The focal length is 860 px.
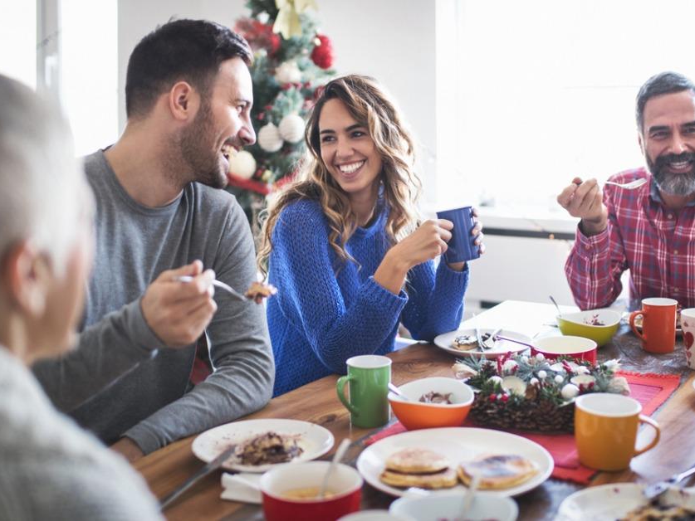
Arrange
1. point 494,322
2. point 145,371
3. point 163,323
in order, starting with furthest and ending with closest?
point 494,322
point 145,371
point 163,323

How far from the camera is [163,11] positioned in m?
4.66

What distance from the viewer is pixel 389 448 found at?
134 centimetres

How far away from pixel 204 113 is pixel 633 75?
2.67 meters

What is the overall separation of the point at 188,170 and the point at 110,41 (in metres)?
2.95

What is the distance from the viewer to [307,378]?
226 centimetres

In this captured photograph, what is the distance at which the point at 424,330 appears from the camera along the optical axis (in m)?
2.28

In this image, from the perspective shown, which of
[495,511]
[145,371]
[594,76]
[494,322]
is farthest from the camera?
[594,76]

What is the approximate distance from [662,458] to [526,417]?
235 millimetres

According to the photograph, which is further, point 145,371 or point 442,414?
point 145,371

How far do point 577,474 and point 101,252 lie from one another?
3.42 ft

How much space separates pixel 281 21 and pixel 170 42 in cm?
185

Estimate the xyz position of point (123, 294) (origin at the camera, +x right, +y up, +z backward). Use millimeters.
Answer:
(-469, -72, -1829)

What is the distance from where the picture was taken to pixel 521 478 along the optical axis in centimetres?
120

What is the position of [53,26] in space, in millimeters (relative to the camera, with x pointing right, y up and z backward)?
(-1413, 1130, -4219)

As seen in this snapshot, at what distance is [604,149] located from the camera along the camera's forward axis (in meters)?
4.09

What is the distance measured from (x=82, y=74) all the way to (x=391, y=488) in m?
3.67

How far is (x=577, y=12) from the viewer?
13.3 ft

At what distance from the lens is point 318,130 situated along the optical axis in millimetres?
2458

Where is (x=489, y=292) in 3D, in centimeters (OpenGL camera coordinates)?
(69, -16, -418)

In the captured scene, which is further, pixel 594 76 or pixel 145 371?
pixel 594 76

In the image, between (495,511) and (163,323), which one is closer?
(495,511)

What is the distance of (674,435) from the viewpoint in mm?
1436
